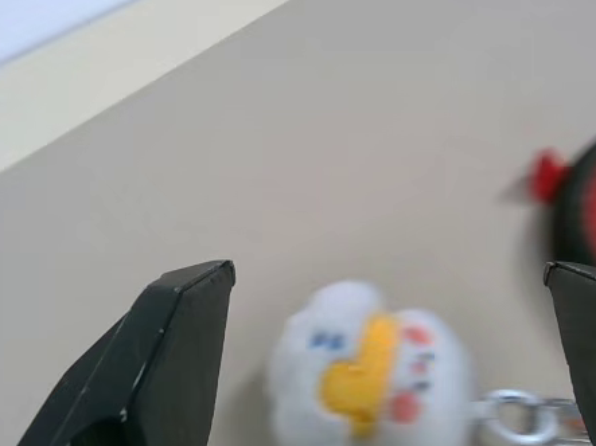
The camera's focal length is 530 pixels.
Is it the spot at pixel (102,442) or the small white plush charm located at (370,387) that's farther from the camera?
small white plush charm located at (370,387)

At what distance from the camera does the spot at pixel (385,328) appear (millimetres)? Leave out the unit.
178

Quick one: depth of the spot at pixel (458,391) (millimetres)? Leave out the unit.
172

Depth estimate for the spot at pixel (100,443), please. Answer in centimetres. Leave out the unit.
6.3

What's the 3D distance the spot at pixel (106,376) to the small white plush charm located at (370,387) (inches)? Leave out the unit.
4.5

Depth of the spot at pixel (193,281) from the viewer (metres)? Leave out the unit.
0.088

